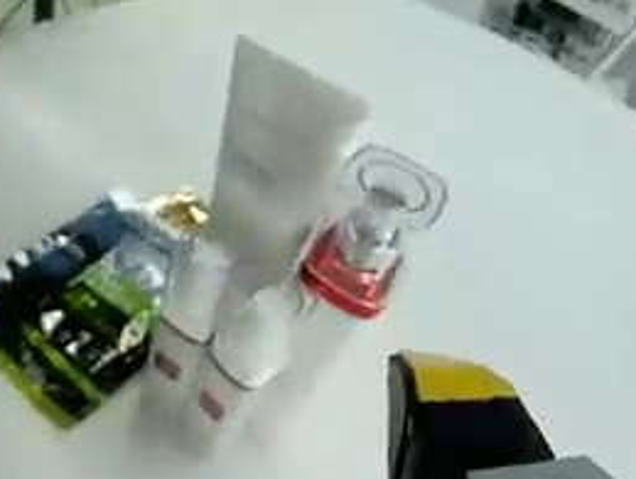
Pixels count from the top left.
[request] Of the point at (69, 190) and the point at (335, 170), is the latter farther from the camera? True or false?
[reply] false
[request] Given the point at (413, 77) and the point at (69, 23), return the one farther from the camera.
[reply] point at (413, 77)
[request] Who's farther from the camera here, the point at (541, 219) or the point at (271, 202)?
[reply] point at (541, 219)
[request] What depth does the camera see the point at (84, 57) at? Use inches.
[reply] 19.9
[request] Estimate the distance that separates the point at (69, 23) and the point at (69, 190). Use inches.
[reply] 13.1
